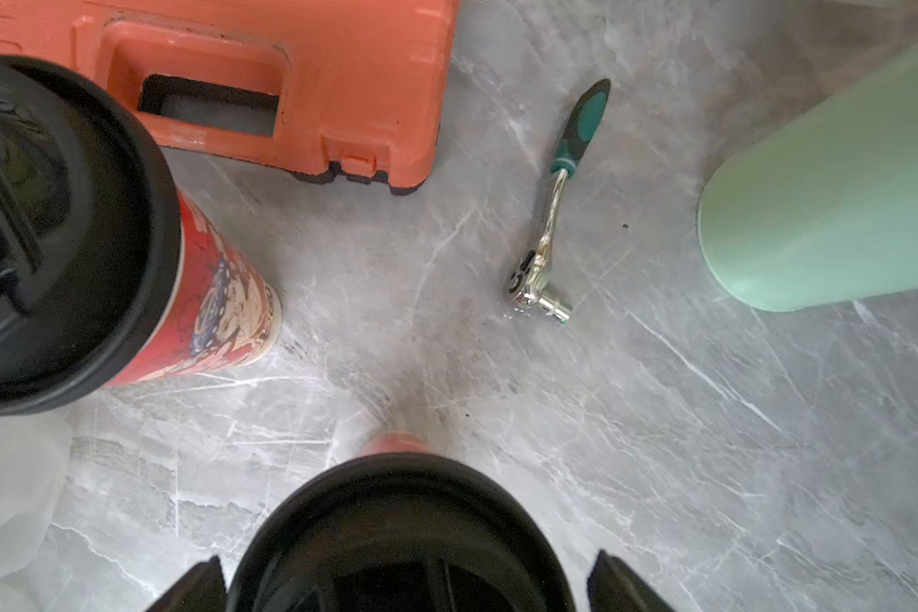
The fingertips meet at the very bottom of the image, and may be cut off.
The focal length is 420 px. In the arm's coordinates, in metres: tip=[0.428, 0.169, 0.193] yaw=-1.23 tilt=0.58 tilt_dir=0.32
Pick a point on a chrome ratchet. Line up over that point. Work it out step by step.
Chrome ratchet: pixel (529, 281)
Going straight down, the gripper lands at: (399, 586)
Error right in the image ≈ 0.081 m
Error up in the image ≈ 0.105 m
Image right, in the arm's axes = (cos(yaw), sin(yaw)) = (cos(-1.23), sin(-1.23)) = (0.334, -0.942)
Image up, in the arm's axes = (-sin(yaw), cos(yaw)) = (0.942, 0.334)
Move = error right × image right + error up × image up = 0.081 × (0.334, -0.942) + 0.105 × (0.942, 0.334) = (0.126, -0.041) m
Goal = tip + move = (0.428, 0.169) + (0.126, -0.041) = (0.554, 0.128) m
Distance to move = √(0.126² + (-0.041)²) = 0.133 m
Lined up before moving (within 0.02 m)? 0.133 ≥ 0.02, so no
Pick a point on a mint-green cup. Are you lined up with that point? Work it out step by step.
Mint-green cup: pixel (854, 183)
Going straight down, the gripper lands at: (399, 586)
Error right in the image ≈ 0.205 m
Error up in the image ≈ 0.129 m
Image right, in the arm's axes = (cos(yaw), sin(yaw)) = (cos(-1.23), sin(-1.23)) = (0.334, -0.942)
Image up, in the arm's axes = (-sin(yaw), cos(yaw)) = (0.942, 0.334)
Move = error right × image right + error up × image up = 0.205 × (0.334, -0.942) + 0.129 × (0.942, 0.334) = (0.190, -0.150) m
Goal = tip + move = (0.428, 0.169) + (0.190, -0.150) = (0.618, 0.019) m
Distance to move = √(0.190² + (-0.150)²) = 0.242 m
Lined up (within 0.02 m)? 0.242 ≥ 0.02, so no
